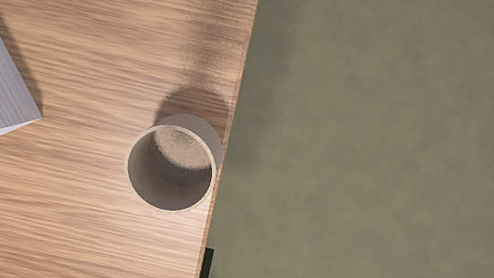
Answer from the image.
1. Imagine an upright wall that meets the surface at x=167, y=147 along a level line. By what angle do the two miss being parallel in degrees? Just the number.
90
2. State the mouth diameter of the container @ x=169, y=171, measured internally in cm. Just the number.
3.3
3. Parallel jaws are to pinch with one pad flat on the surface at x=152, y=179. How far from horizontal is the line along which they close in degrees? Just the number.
0
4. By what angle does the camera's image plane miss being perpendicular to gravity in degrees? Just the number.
12
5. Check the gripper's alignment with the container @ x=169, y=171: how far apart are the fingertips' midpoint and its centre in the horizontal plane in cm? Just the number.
3.8
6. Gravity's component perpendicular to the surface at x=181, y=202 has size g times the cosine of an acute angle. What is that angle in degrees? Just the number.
90
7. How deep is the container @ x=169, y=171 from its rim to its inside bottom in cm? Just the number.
2.9
